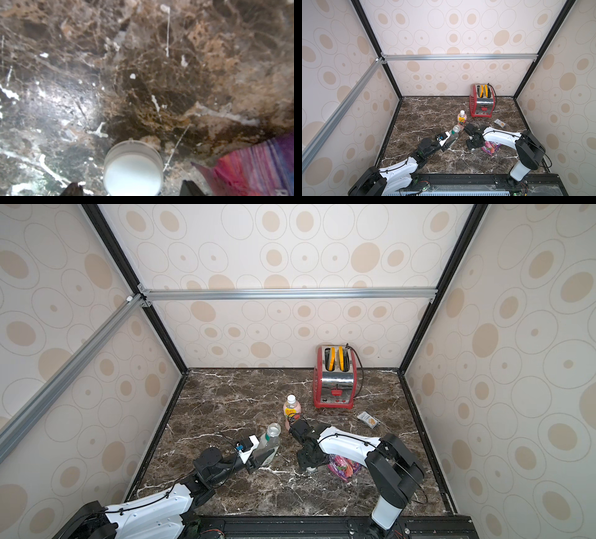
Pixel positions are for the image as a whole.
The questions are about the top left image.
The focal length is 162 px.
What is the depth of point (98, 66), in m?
0.09
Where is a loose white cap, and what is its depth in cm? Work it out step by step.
Pixel: (132, 174)
Opposite edges: (103, 171), (163, 172)
Size in pixels = sqrt((163 - 103)^2 + (172 - 171)^2) = 60 px
True size ≈ 3.9 cm
Distance from the camera = focal length * true size / size in pixels = 162 * 3.9 / 60 = 10.5 cm
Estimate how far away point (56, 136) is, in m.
0.11
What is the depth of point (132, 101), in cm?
10.0
